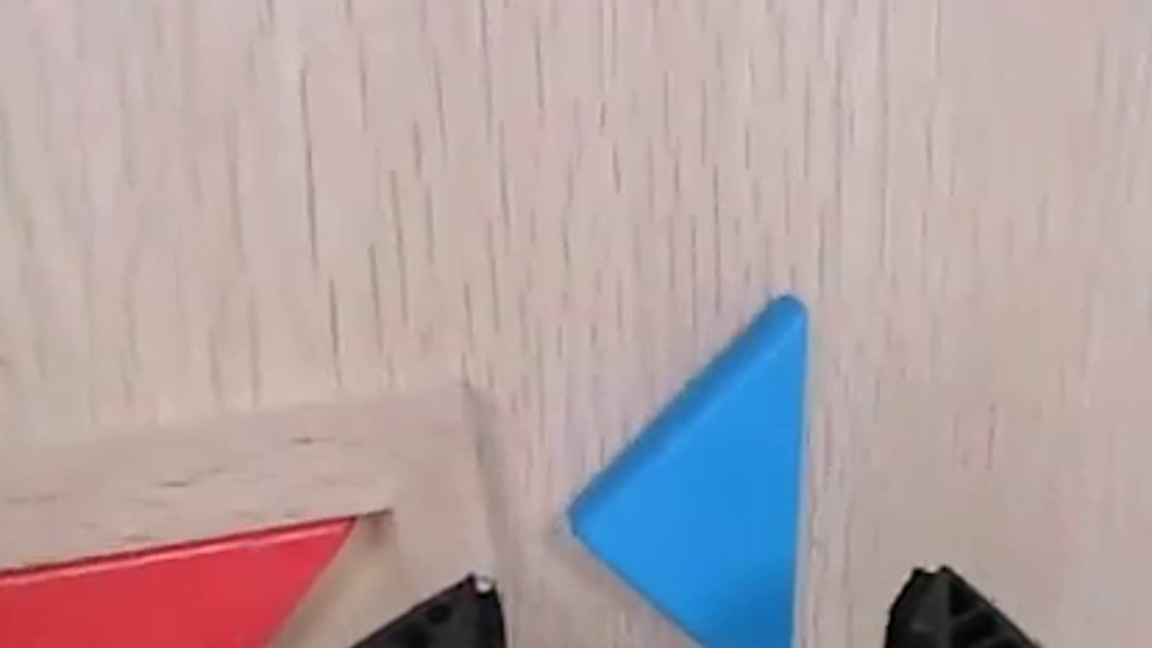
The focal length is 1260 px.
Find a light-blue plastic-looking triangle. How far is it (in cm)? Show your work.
Pixel: (691, 513)
Edges: (583, 494), (797, 502)
Span in pixels = √((797 - 583)² + (502 - 494)²) = 214 px
True span ≈ 2.5 cm
Distance = focal length · true span / span in pixels = 1260 · 2.5 / 214 = 14.7 cm
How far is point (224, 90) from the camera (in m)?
0.129
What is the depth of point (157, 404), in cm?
13.8
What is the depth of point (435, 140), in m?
0.134
